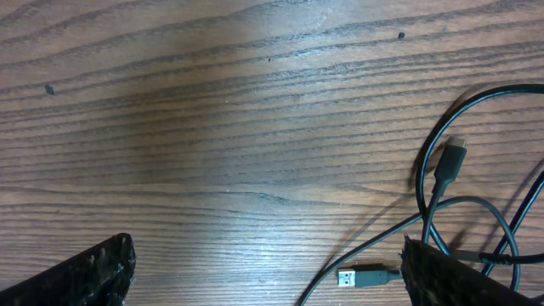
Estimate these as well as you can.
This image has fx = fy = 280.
The estimated depth of the spot at pixel <306, 161> from the camera is eighteen centimetres.
From the viewpoint of this photo, the spot at pixel <476, 240> is twenty-two centimetres away.
From the camera's viewpoint, the farther of the spot at pixel <307, 291> and the spot at pixel <508, 19> is the spot at pixel <307, 291>.
Of the spot at pixel <72, 236> and the spot at pixel <138, 44>, nearest the camera position is the spot at pixel <138, 44>.
From the look of it, the spot at pixel <301, 57> is sixteen centimetres from the camera.
